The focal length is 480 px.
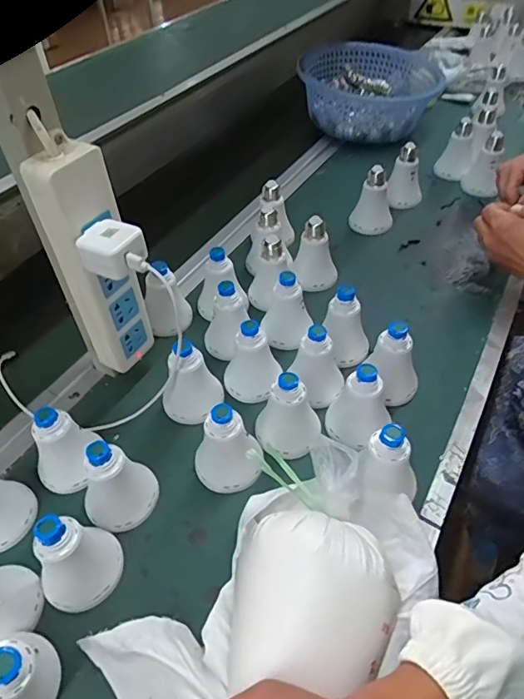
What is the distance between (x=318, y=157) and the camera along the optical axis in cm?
93.0

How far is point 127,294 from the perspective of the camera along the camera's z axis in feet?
1.537

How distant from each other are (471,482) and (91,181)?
61.0 cm

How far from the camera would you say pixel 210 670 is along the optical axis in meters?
0.337

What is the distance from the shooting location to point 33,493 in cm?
45.4

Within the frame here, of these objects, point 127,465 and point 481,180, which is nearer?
point 127,465

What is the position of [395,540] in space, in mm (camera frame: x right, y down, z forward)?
(113, 161, 406)

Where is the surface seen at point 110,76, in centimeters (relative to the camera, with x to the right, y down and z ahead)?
(-57.1, -102.4, 180.7)

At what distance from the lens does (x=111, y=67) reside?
1.794 meters

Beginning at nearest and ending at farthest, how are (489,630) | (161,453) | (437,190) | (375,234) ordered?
1. (489,630)
2. (161,453)
3. (375,234)
4. (437,190)

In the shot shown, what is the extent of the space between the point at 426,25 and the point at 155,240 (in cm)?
132.3

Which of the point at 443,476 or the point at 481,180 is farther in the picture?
the point at 481,180

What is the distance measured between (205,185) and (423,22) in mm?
1205

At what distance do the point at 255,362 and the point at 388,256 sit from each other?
302 millimetres

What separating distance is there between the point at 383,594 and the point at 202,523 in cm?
16.9

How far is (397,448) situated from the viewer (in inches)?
15.38

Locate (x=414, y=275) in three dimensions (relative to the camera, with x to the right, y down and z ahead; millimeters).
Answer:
(211, -103, 664)

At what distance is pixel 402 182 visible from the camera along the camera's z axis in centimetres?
77.2

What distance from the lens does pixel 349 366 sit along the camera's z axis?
1.789 feet

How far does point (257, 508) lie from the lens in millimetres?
413

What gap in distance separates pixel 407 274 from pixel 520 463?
294 mm

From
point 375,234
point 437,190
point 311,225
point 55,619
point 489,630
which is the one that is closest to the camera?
point 489,630

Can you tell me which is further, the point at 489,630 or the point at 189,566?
the point at 189,566
